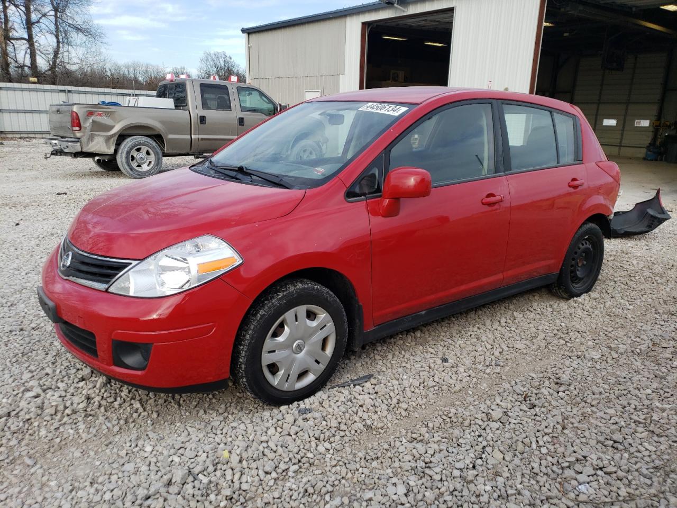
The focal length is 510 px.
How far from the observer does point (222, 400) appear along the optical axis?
2.91 meters

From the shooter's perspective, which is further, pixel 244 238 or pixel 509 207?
pixel 509 207

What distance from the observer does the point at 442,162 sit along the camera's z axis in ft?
10.9

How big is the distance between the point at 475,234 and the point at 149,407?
227cm

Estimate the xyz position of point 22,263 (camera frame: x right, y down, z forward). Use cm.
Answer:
(-316, 10, 512)

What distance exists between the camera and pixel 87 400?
287 centimetres

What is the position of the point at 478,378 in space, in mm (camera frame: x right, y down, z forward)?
(889, 789, 3242)

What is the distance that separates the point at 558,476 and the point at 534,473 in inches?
4.3

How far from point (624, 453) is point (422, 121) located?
2144 mm

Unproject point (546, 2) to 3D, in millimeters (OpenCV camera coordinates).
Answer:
(4296, -5205, 10594)

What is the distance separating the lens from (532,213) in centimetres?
379

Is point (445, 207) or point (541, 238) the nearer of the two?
point (445, 207)

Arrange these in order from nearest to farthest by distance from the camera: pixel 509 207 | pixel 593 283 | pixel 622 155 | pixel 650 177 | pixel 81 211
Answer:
pixel 81 211, pixel 509 207, pixel 593 283, pixel 650 177, pixel 622 155

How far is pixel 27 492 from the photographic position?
2.21 metres

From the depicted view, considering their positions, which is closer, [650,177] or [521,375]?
[521,375]

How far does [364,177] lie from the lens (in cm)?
295

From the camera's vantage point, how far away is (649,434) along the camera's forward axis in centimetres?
270

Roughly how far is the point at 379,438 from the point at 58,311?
5.78 feet

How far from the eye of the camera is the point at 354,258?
2863mm

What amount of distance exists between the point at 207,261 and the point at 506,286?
7.85 feet

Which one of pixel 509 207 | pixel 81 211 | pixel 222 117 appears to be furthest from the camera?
pixel 222 117

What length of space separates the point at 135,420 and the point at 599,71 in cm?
2535

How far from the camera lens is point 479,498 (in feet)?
7.37
